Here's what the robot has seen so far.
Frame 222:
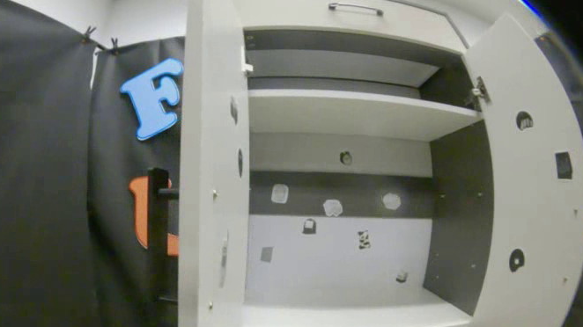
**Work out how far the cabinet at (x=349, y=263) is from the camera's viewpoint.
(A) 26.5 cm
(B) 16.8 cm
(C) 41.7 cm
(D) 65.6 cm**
D

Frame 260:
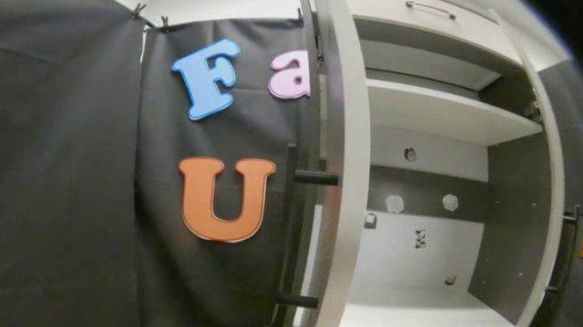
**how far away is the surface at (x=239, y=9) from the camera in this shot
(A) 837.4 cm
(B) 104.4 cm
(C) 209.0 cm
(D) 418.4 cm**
B

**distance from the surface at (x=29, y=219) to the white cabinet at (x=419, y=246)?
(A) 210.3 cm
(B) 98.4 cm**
B

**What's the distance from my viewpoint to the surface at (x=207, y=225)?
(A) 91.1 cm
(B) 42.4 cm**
A

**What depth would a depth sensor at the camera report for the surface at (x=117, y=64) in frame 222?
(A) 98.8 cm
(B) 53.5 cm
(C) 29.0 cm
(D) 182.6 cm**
A

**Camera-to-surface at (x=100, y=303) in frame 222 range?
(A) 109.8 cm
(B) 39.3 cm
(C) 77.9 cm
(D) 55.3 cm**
C

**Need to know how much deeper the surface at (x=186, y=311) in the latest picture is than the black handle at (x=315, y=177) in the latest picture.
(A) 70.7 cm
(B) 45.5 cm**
A

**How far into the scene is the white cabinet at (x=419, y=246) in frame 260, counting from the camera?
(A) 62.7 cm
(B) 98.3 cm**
A

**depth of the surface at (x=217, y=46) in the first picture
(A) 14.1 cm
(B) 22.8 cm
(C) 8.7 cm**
B

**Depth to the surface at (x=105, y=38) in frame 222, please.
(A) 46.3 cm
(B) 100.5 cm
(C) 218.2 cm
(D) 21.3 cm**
B

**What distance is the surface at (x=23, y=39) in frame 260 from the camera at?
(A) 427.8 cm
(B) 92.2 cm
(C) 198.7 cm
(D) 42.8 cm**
D

